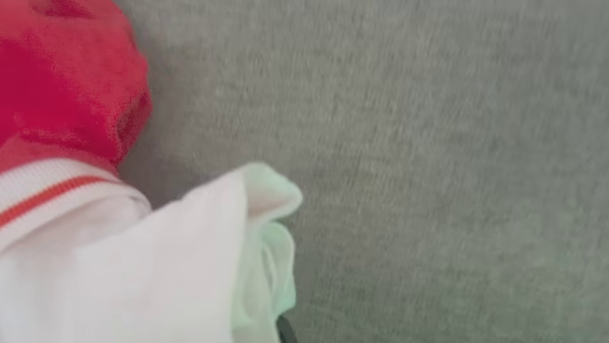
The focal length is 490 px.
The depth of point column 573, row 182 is 0.130 m.
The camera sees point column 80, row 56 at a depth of 0.111 m.
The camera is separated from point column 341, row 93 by 0.145 m.
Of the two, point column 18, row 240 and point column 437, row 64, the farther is point column 437, row 64.
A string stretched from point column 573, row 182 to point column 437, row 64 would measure 0.046 m.
